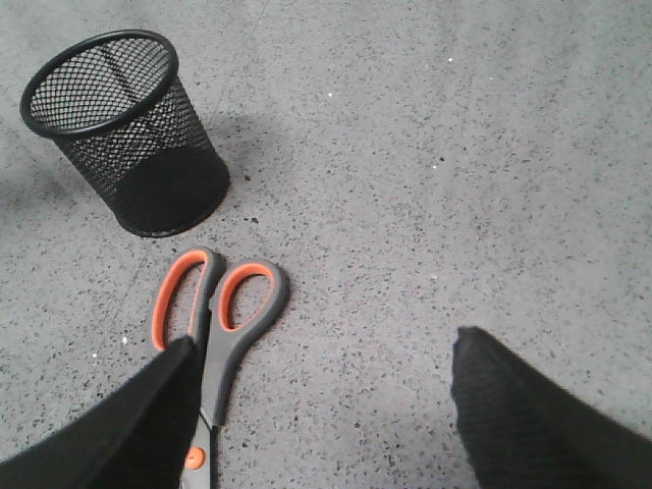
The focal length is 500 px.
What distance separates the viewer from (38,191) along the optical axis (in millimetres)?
375

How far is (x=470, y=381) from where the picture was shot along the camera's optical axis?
0.338 ft

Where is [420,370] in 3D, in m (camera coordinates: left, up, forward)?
(-0.045, -0.068, 0.248)

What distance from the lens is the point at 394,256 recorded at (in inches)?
11.40

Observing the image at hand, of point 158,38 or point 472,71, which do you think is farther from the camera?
point 472,71

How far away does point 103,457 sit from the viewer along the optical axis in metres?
0.068

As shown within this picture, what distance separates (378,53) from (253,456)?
0.314 m

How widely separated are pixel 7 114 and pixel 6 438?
29.9 cm

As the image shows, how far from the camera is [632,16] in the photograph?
14.92 inches

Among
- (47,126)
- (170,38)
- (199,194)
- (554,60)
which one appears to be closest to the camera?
(47,126)

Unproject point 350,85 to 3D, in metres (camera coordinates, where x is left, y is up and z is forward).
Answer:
(-0.016, 0.116, 0.390)

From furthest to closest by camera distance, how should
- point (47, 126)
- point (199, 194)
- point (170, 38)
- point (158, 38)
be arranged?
point (170, 38) → point (199, 194) → point (158, 38) → point (47, 126)

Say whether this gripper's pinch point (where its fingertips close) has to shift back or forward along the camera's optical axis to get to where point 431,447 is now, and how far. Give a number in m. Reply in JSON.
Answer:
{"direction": "forward", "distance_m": 0.110}

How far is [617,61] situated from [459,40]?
4.48 inches

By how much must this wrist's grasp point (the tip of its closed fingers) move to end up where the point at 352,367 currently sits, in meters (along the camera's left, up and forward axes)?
(-0.011, -0.036, 0.138)

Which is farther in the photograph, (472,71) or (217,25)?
(217,25)

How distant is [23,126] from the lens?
1.399ft

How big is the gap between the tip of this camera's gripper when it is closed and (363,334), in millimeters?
150

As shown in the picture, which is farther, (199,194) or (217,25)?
(217,25)

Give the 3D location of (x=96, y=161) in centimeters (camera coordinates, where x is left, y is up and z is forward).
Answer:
(12.5, 3.9, 27.0)

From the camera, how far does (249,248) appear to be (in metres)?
0.312

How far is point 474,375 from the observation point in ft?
0.328

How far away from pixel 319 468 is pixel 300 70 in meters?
0.303

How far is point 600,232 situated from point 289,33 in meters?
0.308

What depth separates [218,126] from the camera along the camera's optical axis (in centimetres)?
38.6

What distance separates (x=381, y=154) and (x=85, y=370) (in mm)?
223

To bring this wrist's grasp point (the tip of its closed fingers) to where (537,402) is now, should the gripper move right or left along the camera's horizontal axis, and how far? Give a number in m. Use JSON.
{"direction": "right", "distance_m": 0.032}
